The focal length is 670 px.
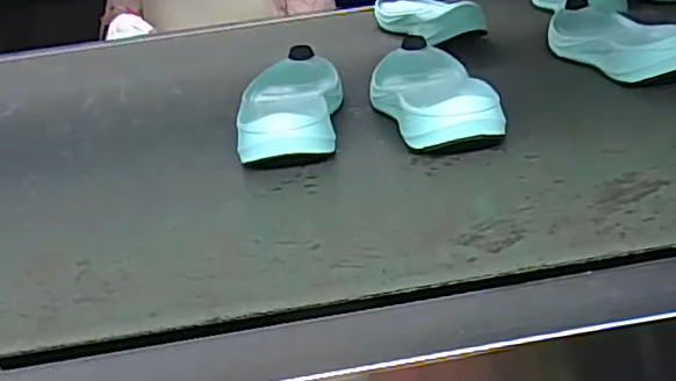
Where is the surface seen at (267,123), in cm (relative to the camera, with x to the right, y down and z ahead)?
(-5.1, -4.8, 48.0)

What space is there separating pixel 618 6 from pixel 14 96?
686 mm

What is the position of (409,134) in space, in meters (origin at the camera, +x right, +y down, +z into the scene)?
(0.053, -0.042, 0.494)

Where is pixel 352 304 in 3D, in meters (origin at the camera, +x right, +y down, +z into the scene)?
(0.007, 0.058, 0.337)

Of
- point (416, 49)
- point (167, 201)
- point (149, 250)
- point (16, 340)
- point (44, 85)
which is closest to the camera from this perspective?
point (16, 340)

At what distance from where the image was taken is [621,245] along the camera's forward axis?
354mm

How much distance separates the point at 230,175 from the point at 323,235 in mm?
128

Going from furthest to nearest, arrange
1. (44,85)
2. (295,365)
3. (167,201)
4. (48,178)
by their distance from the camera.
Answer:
(44,85), (48,178), (167,201), (295,365)

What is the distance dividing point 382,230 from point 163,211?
0.156 metres

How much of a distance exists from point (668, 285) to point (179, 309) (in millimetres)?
236

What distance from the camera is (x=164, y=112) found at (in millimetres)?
662

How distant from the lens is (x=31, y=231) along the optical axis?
1.474 ft

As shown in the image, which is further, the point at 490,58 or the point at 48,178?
the point at 490,58

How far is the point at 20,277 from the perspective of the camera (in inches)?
15.50

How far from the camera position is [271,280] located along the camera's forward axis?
14.14 inches

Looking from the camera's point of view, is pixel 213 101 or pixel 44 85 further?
pixel 44 85

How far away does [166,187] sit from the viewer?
488mm

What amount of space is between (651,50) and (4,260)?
1.686 ft

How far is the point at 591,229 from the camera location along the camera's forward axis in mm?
368

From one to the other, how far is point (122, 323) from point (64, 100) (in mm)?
467

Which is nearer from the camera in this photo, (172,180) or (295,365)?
(295,365)

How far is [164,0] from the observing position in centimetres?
137.7

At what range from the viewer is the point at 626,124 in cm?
50.0
